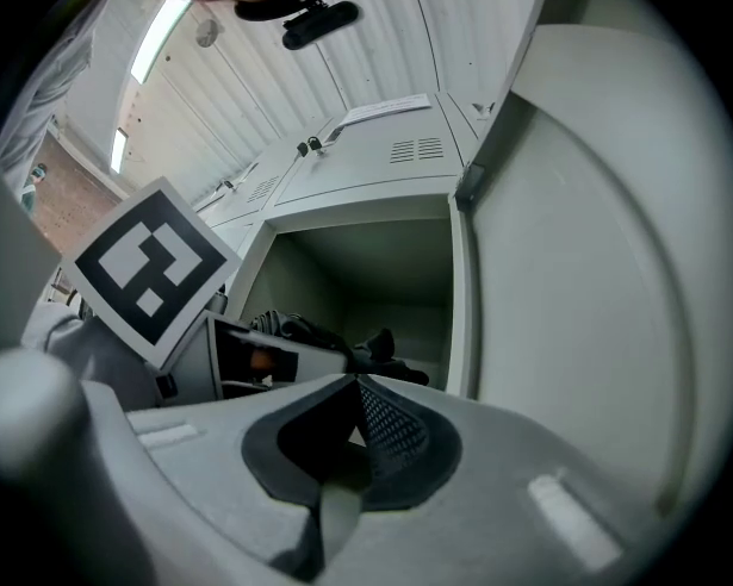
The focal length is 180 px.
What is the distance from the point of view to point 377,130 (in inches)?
9.85

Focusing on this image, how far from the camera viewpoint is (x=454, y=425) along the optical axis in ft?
0.16

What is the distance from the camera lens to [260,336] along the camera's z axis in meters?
0.09

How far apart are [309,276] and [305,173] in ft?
0.65

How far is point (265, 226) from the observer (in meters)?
0.23

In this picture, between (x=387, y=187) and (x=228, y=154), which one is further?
(x=228, y=154)

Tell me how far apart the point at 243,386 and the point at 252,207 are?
0.31 meters

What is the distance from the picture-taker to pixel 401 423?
0.213ft

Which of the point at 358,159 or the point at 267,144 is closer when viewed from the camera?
the point at 358,159

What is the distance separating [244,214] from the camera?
268 millimetres

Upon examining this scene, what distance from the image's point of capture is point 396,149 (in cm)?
20.3

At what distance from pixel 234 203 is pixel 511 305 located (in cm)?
49.1

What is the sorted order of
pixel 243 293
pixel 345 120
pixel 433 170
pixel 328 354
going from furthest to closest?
pixel 345 120, pixel 243 293, pixel 433 170, pixel 328 354

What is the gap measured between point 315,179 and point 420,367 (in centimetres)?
46.8

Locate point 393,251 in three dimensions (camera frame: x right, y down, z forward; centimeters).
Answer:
(4.5, -6.8, 29.1)

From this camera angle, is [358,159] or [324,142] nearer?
[358,159]

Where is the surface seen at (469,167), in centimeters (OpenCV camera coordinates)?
(7.8, -9.4, 10.8)

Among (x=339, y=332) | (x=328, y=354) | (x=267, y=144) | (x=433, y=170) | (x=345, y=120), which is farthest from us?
(x=267, y=144)

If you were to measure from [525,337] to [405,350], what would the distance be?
42.7cm

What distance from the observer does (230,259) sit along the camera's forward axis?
0.08 metres

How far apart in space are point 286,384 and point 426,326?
42.8 centimetres

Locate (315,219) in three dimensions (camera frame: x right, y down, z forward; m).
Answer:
(-0.064, -0.091, 0.209)

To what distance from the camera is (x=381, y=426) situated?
7.7 centimetres
